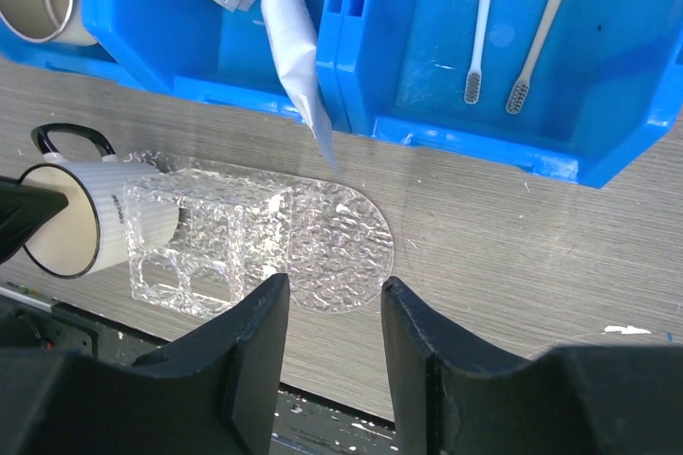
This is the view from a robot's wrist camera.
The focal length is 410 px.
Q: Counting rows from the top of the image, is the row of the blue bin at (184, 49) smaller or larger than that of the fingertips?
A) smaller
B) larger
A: A
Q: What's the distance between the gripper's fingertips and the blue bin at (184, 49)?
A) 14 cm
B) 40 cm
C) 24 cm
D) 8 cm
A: C
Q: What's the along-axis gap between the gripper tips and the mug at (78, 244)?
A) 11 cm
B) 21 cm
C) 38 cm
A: A
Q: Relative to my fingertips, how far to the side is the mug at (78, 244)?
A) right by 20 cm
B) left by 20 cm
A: B
